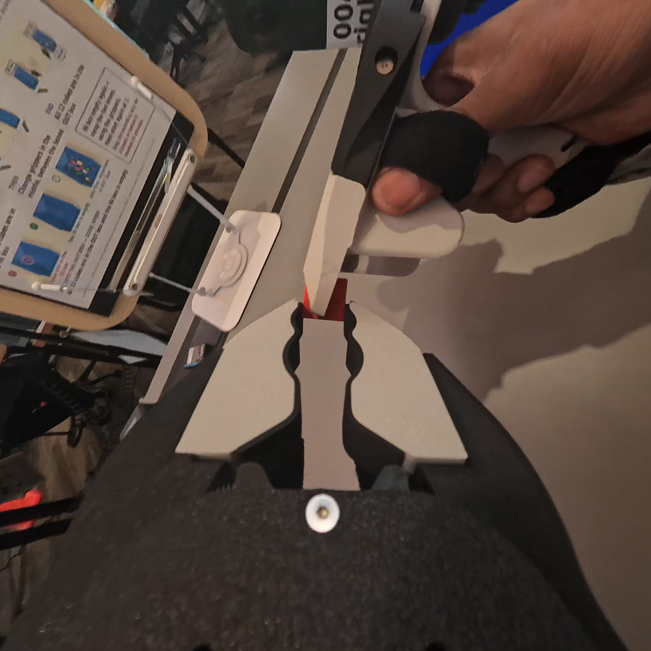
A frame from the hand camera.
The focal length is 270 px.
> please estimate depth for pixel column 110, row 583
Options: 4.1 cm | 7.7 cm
4.1 cm
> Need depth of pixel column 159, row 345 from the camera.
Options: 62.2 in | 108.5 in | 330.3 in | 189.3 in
62.2 in
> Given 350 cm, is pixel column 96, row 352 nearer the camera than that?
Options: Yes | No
Yes
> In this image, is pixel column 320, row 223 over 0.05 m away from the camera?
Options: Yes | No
Yes
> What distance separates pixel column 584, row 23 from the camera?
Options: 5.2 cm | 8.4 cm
8.4 cm
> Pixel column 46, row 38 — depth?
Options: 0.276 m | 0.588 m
0.276 m
